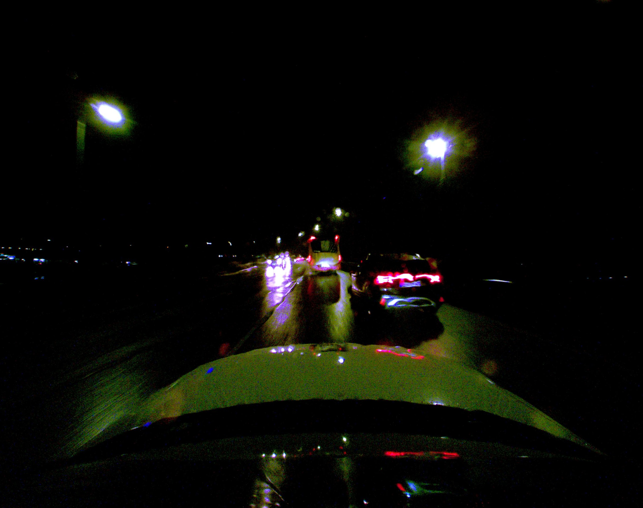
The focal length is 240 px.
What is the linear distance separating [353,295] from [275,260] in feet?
93.1

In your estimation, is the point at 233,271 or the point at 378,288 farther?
the point at 233,271

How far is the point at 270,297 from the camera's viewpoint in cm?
903

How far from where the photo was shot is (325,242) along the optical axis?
18.7m

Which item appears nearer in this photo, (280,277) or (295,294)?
(295,294)

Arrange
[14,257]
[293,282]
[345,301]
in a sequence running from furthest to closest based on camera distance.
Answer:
[14,257], [293,282], [345,301]

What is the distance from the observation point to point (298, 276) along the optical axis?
1814 cm

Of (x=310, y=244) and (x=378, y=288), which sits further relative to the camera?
(x=310, y=244)

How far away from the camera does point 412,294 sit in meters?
5.17

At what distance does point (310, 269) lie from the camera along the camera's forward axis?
18.6 meters

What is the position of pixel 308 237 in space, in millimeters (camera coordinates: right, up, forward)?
(-1384, 1201, 18676)

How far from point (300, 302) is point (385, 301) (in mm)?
3647

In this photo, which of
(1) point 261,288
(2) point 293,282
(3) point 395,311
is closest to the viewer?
(3) point 395,311

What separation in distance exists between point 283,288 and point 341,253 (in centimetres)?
794

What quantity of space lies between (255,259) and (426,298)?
140 ft

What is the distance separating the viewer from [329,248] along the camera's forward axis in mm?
18595

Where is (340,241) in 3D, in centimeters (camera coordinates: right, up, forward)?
(110, 82, 1871)

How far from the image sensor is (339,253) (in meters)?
18.8

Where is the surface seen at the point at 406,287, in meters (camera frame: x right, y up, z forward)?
(1.75, -0.75, 5.20)

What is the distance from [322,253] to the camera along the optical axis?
1859cm

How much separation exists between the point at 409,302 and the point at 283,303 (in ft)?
13.9

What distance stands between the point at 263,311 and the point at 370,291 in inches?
119

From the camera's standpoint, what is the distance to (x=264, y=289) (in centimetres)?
1123
